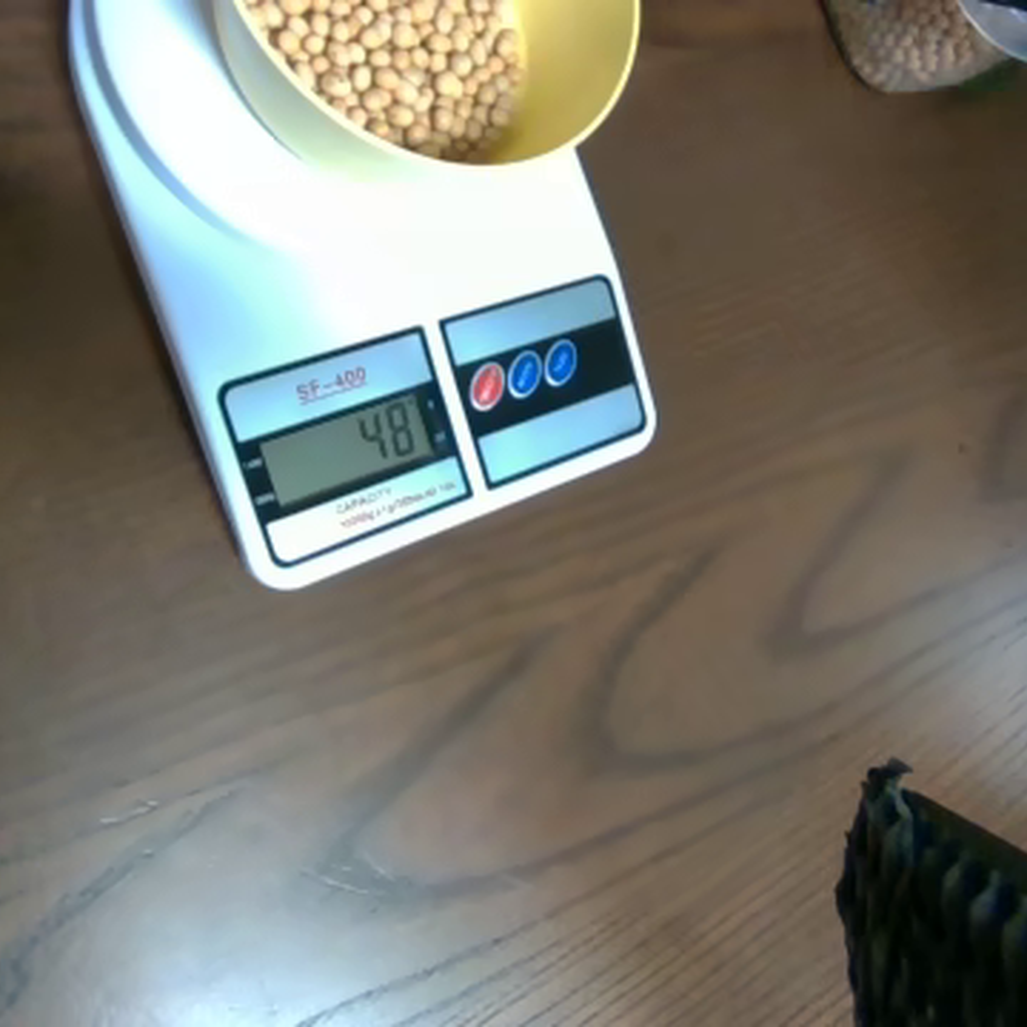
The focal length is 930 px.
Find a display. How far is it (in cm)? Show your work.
Location: (343, 452)
Edges: (271, 475), (422, 423)
Size in pixels = sqrt((422 - 271)^2 + (475 - 423)^2) = 160 px
Physical size: about 5.0 cm
Depth = focal length * physical size / size in pixels = 930 * 5.0 / 160 = 29.1 cm
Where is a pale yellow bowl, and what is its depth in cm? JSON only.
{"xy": [586, 89], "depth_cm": 25.7}
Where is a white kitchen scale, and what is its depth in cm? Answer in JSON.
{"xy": [395, 318], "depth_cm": 28.2}
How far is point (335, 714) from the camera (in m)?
0.285
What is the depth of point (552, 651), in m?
0.315
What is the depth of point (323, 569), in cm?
27.3
